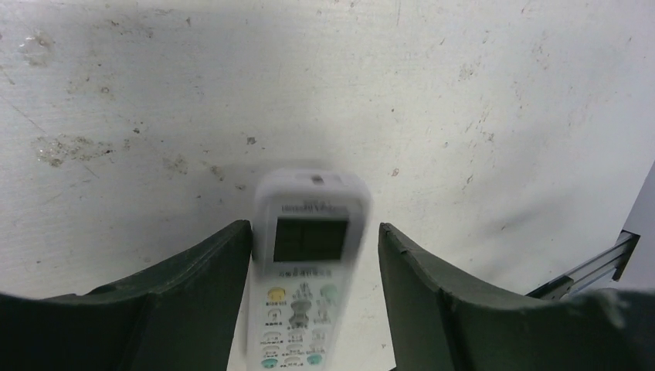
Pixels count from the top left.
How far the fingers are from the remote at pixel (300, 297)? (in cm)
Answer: approx 3.7 centimetres
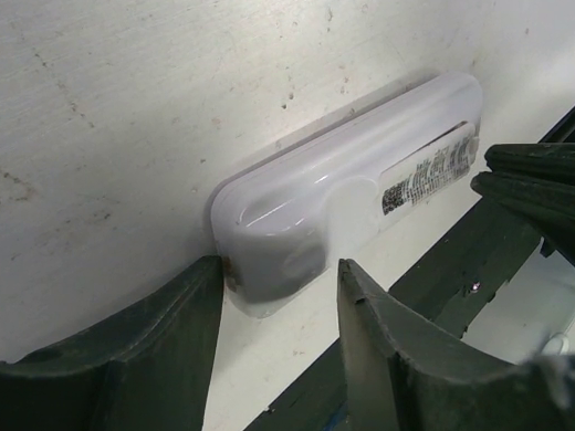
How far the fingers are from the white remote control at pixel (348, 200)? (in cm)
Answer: approx 3.1 centimetres
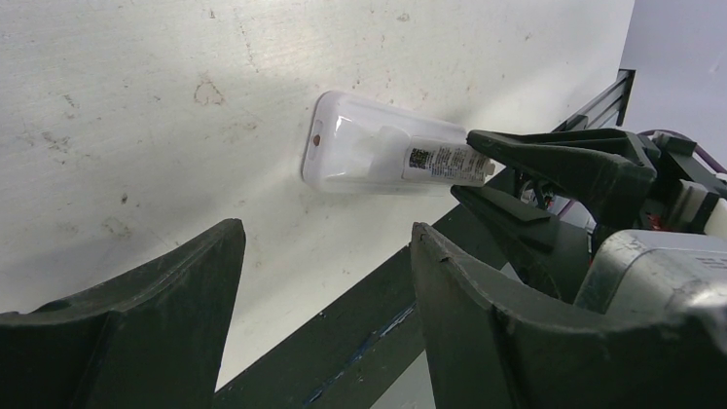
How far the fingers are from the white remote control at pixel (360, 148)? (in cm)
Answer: approx 6.6 centimetres
